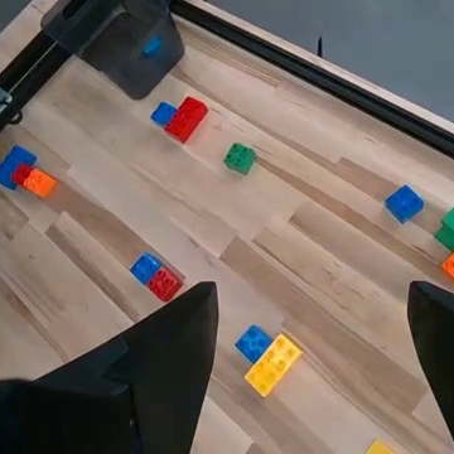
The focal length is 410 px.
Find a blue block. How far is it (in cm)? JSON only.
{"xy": [252, 342], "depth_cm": 47.4}
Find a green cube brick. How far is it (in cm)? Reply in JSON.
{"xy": [241, 157], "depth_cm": 55.2}
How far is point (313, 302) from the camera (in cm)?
49.0
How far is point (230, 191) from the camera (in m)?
0.56
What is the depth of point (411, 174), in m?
0.51
